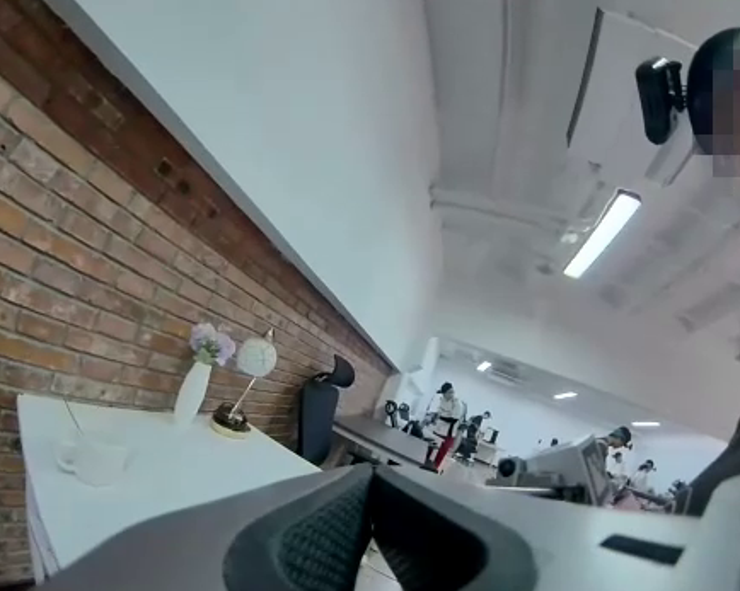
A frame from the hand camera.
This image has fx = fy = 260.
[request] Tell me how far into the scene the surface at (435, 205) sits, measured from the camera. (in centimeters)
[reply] 240.7 cm.
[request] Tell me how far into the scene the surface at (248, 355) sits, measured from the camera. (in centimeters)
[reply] 77.5 cm.
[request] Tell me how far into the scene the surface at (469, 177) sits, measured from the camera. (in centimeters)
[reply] 232.1 cm.
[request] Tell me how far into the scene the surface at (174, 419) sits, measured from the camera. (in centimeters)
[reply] 61.1 cm.
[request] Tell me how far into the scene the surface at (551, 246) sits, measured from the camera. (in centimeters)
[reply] 245.6 cm.
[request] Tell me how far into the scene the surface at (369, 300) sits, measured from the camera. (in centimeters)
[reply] 165.2 cm.
